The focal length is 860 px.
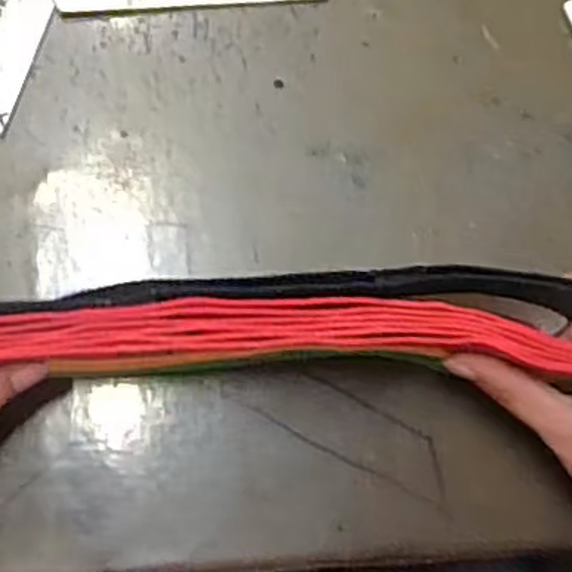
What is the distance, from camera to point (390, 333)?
13.93 inches

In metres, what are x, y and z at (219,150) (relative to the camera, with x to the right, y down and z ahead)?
(-0.035, -0.071, 0.442)

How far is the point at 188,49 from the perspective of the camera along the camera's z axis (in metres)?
0.451

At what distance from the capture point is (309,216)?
44.0 centimetres

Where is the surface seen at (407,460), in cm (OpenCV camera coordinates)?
(5.8, 8.4, 42.3)

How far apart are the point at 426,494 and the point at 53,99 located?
0.272m

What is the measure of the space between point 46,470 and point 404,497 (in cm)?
17.2

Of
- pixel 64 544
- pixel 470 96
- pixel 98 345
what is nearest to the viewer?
pixel 98 345

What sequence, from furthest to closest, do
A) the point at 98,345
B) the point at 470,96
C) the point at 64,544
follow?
the point at 470,96 > the point at 64,544 > the point at 98,345

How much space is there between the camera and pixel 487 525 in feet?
1.375

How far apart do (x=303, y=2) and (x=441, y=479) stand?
0.259 metres

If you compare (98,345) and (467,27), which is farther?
(467,27)

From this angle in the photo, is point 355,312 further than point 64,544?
No

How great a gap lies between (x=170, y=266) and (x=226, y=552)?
0.462 feet

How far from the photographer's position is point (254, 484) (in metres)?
0.417

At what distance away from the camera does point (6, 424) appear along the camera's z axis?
1.321 ft

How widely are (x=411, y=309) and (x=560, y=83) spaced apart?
192mm

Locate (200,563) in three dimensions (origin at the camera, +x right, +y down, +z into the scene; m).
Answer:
(-0.042, 0.134, 0.416)

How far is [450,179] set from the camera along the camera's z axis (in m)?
0.454

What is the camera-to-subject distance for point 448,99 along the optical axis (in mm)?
462

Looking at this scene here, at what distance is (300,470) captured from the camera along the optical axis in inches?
16.36

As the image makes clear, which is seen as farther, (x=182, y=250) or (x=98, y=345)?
(x=182, y=250)

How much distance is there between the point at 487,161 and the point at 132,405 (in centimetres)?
22.4
